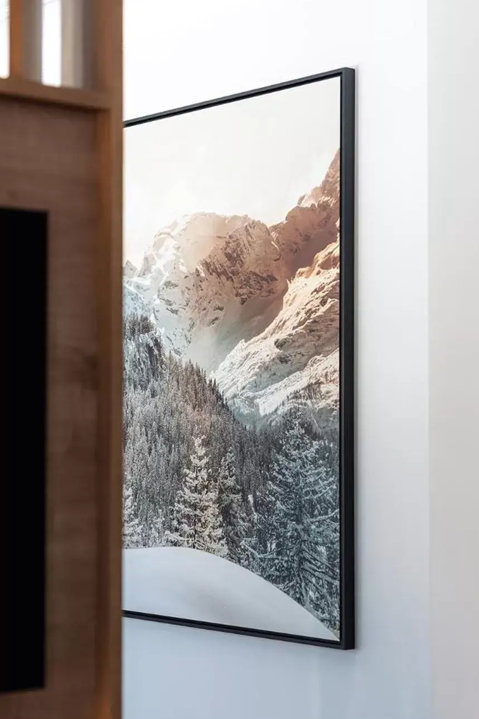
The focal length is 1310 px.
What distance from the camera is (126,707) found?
13.0 ft

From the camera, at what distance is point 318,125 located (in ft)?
11.1

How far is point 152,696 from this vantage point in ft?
12.7

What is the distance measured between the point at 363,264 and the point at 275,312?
0.30m

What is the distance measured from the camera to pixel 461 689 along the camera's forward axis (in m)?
2.78

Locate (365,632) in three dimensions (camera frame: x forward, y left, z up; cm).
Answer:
(325, -32, -68)

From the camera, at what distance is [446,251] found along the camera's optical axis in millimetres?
2853

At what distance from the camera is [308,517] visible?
336 centimetres

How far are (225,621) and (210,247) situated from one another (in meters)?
1.04

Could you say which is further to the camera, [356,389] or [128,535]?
[128,535]

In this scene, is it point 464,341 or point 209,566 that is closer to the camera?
point 464,341

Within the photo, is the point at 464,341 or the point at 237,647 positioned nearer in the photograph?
the point at 464,341

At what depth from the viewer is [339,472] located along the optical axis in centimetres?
328

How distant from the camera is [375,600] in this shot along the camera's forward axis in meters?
3.22

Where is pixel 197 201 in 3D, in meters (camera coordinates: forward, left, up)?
(3.73, 0.12, 0.45)

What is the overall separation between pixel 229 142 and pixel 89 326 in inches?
62.6

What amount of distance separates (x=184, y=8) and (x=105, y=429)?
6.80ft

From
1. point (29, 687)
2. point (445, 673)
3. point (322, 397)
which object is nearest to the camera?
point (29, 687)

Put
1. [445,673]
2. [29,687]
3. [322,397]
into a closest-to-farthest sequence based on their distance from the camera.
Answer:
[29,687]
[445,673]
[322,397]

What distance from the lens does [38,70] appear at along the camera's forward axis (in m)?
2.17

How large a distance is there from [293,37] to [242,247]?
0.57 metres

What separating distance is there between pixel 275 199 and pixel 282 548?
36.2 inches

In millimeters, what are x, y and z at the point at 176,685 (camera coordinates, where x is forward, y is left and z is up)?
(3790, 186, -954)
